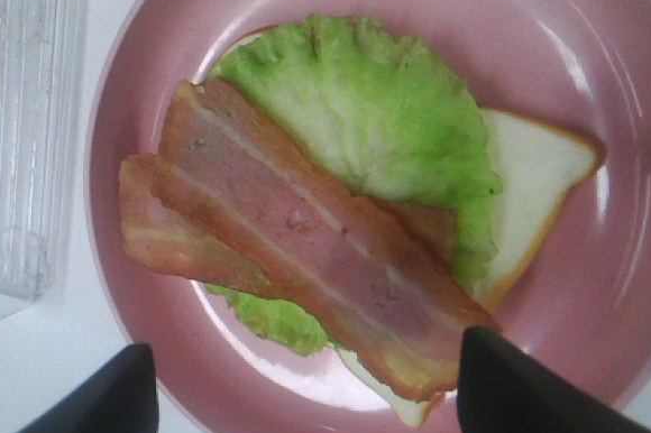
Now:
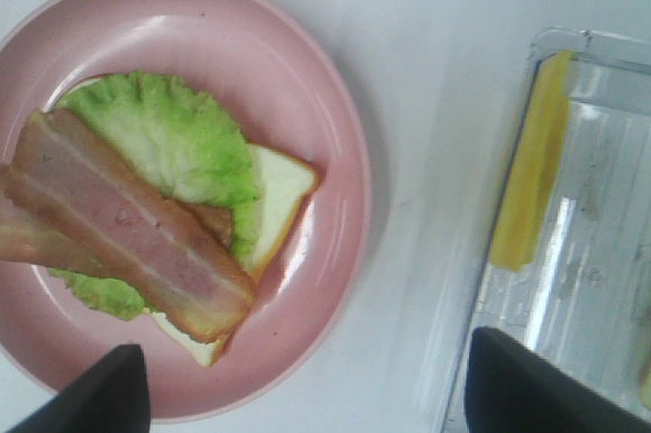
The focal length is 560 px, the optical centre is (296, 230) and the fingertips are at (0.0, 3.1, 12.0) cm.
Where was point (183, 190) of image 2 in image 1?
[379, 181]
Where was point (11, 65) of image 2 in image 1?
[154, 26]
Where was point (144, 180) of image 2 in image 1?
[323, 168]
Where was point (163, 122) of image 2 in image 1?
[349, 86]
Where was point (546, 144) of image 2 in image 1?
out of view
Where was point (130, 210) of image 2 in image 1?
[306, 210]
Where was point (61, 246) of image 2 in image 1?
[220, 256]
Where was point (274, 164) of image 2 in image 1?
[524, 138]
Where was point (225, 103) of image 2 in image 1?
[439, 51]
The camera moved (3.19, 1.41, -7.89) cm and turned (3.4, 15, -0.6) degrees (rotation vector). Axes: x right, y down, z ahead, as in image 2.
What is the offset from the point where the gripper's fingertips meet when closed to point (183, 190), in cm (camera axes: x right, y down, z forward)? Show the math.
Match in image 1: (379, 181)
Lens distortion: small
With the camera's turn undone = (379, 181) rotated by (-3.4, -15, 0.6) degrees = (232, 215)
Disparity in x = 232 - 183 = 49 px
Pixels from centre = 232 - 296 = -64 px
Depth = (focal length · move right - pixels from centre · move ahead) / disparity = (560 · 3.19 - (-64) · (-7.89)) / 49 = (1786.4 - 504.96) / 49 = 1281.44 / 49 = 26.2 cm
Right of the camera = (x - centre x) · depth / focal length = (183 - 296) · 26.2 / 560 = -5.3 cm
Down from the camera = (y - centre y) · depth / focal length = (190 - 230) · 26.2 / 560 = -1.9 cm
From the fingertips = (right, down, depth) - fingertips = (-5.3, -1.9, 26.2) - (0.0, 3.1, 12.0) = (-5.3, -5.0, 14.2) cm
Between the fingers? no
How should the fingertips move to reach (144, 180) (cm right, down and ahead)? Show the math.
Match in image 1: (323, 168)
Lens distortion: small
With the camera's turn undone = (323, 168) rotated by (-3.4, -15, 0.6) degrees = (175, 200)
Disparity in x = 175 - 144 = 31 px
Pixels from centre = 175 - 296 = -121 px
Depth = (focal length · move right - pixels from centre · move ahead) / disparity = (560 · 3.19 - (-121) · (-7.89)) / 31 = (1786.4 - 954.69) / 31 = 831.71 / 31 = 26.8 cm
Right of the camera = (x - centre x) · depth / focal length = (144 - 296) · 26.8 / 560 = -7.3 cm
Down from the camera = (y - centre y) · depth / focal length = (180 - 230) · 26.8 / 560 = -2.4 cm
From the fingertips = (right, down, depth) - fingertips = (-7.3, -2.4, 26.8) - (0.0, 3.1, 12.0) = (-7.3, -5.5, 14.8) cm
Between the fingers? no
